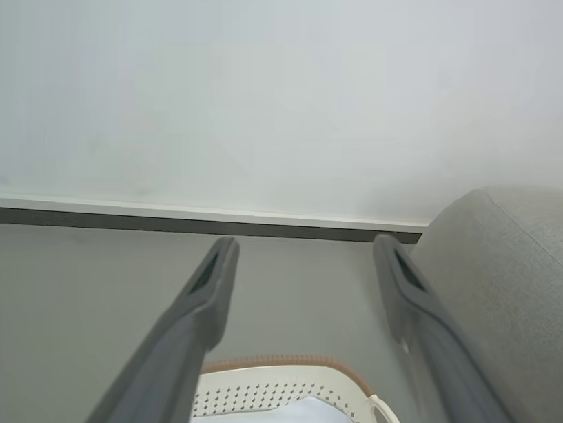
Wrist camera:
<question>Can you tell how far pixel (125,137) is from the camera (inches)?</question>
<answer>24.6 inches.</answer>
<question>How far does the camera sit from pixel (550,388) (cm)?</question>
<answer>37.7 centimeters.</answer>
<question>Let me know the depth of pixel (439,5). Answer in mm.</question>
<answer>572 millimeters.</answer>
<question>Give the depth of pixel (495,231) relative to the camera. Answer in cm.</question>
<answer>49.6 centimeters.</answer>
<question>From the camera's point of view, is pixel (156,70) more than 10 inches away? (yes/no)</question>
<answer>Yes.</answer>
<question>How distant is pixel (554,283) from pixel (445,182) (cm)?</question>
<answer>45.8 centimeters.</answer>
